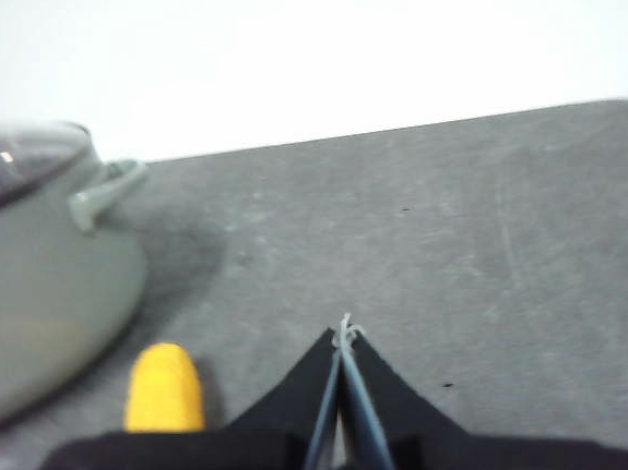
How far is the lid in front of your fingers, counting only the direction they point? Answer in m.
0.293 meters

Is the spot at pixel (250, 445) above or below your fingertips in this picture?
below

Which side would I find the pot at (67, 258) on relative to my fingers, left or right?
left

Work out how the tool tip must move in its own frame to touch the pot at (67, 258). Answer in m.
0.173 meters left, 0.048 meters down, 0.179 meters forward

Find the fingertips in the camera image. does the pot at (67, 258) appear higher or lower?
higher

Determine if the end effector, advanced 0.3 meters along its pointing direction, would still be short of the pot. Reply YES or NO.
NO

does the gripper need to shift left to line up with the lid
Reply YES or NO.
YES

